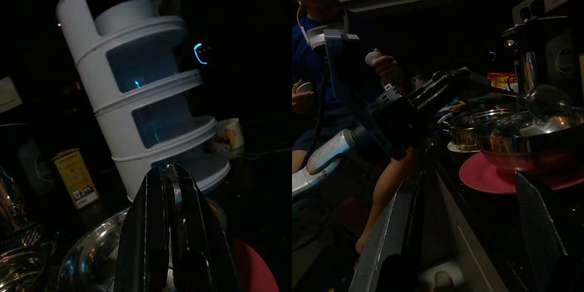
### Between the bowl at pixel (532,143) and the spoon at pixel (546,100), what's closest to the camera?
bowl

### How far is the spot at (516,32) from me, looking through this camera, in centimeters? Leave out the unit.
60.6

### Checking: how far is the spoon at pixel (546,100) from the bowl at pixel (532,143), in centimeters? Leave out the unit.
9.5

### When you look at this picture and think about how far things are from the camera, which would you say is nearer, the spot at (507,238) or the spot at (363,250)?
spot at (363,250)

